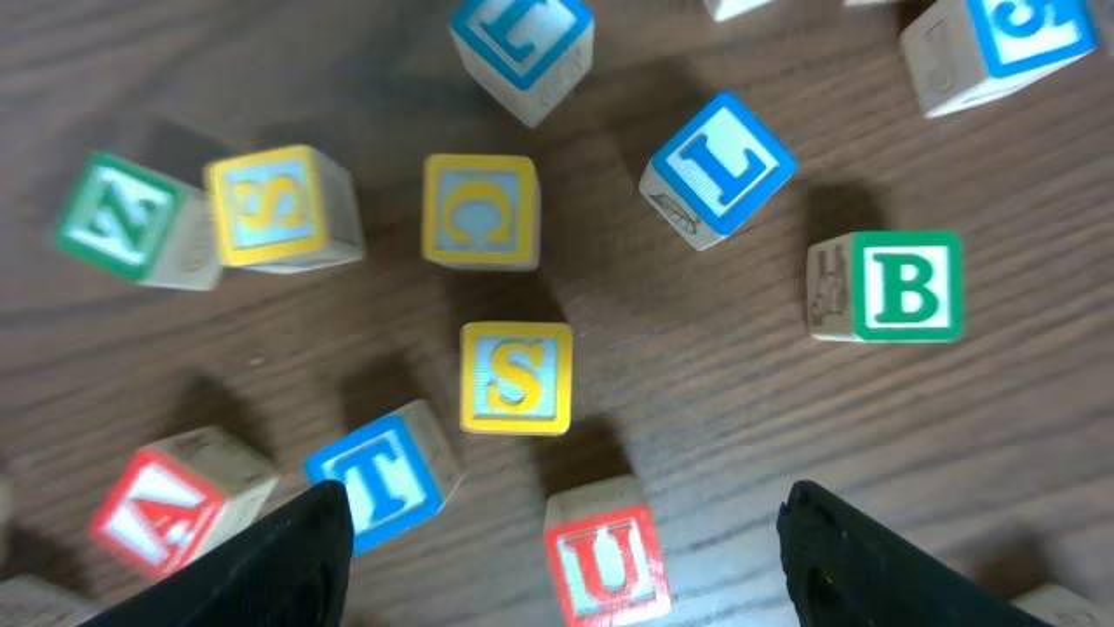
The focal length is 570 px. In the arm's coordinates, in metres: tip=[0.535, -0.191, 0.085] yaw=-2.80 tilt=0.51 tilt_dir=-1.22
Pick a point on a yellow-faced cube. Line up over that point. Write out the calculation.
Yellow-faced cube: pixel (516, 368)
Going straight down, the gripper lands at: (559, 432)
Error right in the image ~ -0.012 m
Error up in the image ~ 0.022 m
Image right, in the arm's axes = (cos(yaw), sin(yaw)) = (cos(-2.80), sin(-2.80)) = (-0.942, -0.335)
Image up, in the arm's axes = (-sin(yaw), cos(yaw)) = (0.335, -0.942)
Move = error right * image right + error up * image up = -0.012 * (-0.942, -0.335) + 0.022 * (0.335, -0.942) = (0.019, -0.017) m
New position = tip + move = (0.535, -0.191) + (0.019, -0.017) = (0.554, -0.208) m
Length of the move = sqrt(0.019**2 + (-0.017)**2) = 0.025 m
Lined up already (within 0.02 m)? 0.025 >= 0.02, so no
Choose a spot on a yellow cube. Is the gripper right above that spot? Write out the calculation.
Yellow cube: pixel (284, 192)
Going straight down, the gripper lands at: (559, 432)
Error right in the image ~ -0.077 m
Error up in the image ~ 0.070 m
Image right, in the arm's axes = (cos(yaw), sin(yaw)) = (cos(-2.80), sin(-2.80)) = (-0.942, -0.335)
Image up, in the arm's axes = (-sin(yaw), cos(yaw)) = (0.335, -0.942)
Move = error right * image right + error up * image up = -0.077 * (-0.942, -0.335) + 0.070 * (0.335, -0.942) = (0.096, -0.040) m
New position = tip + move = (0.535, -0.191) + (0.096, -0.040) = (0.631, -0.231) m
Length of the move = sqrt(0.096**2 + (-0.040)**2) = 0.104 m
Lined up (within 0.02 m)? 0.104 >= 0.02, so no
